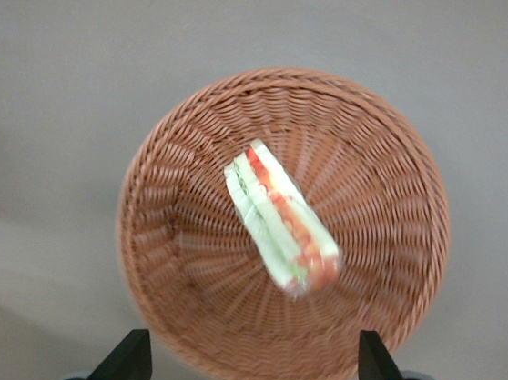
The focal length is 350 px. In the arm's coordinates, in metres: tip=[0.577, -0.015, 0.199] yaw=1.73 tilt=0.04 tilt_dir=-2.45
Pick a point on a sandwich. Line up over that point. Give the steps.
Sandwich: at (282, 222)
Spot straight below the gripper: (274, 247)
Offset right in the picture ≈ 0.011 m
Offset up in the picture ≈ 0.041 m
Picture right, in the arm's axes = (cos(yaw), sin(yaw)) = (cos(1.73), sin(1.73)) = (-0.159, 0.987)
Picture up, in the arm's axes = (-sin(yaw), cos(yaw)) = (-0.987, -0.159)
Move = offset right × picture right + offset up × picture up = 0.011 × (-0.159, 0.987) + 0.041 × (-0.987, -0.159) = (-0.042, 0.004) m
New position = tip + move = (0.577, -0.015) + (-0.042, 0.004) = (0.535, -0.011) m
Distance to move = √((-0.042)² + 0.004²) = 0.042 m
Lined up before moving (within 0.02 m)? 0.042 ≥ 0.02, so no
